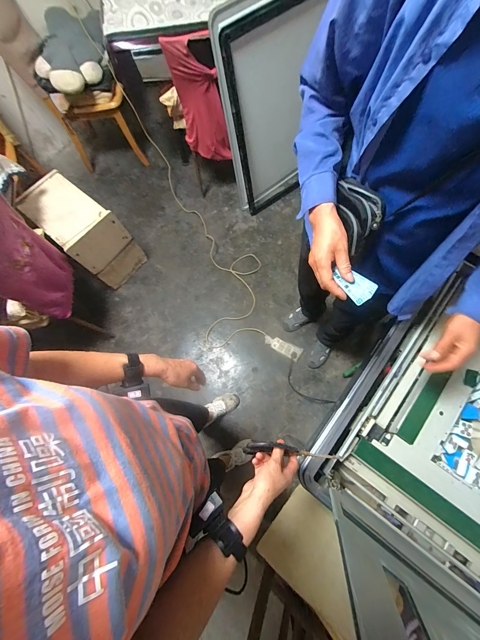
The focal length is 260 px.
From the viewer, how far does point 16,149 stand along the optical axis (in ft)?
5.474

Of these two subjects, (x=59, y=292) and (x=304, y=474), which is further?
(x=59, y=292)

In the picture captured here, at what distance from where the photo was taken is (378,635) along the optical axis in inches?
26.03

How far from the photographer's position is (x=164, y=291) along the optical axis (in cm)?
165.1

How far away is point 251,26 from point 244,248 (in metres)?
0.948

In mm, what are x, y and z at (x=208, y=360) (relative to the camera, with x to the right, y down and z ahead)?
(-174, 240, 1528)

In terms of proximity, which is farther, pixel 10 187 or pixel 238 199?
pixel 238 199

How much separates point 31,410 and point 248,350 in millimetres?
1285

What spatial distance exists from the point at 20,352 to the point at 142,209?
5.749ft

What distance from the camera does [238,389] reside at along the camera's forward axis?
1.443m

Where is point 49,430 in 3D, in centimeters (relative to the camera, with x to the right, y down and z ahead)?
(-18.3, 10.9, 26.2)

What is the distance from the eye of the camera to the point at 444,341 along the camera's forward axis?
52.3 cm

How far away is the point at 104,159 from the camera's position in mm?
1964

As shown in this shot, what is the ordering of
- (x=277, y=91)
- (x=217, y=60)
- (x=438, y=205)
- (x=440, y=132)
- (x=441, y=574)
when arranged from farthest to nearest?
(x=277, y=91) → (x=217, y=60) → (x=441, y=574) → (x=438, y=205) → (x=440, y=132)

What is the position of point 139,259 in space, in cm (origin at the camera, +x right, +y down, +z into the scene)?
(-61.3, -37.1, 170.0)

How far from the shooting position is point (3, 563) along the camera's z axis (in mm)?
174

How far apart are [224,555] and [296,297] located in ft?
4.533

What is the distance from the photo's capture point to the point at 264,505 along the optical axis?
1.402 ft

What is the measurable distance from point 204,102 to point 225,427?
1.641m

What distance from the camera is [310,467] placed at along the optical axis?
66.7 centimetres

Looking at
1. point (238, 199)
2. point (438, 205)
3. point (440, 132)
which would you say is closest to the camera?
point (440, 132)

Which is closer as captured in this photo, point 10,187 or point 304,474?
point 304,474

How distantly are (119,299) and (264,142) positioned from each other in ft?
4.266
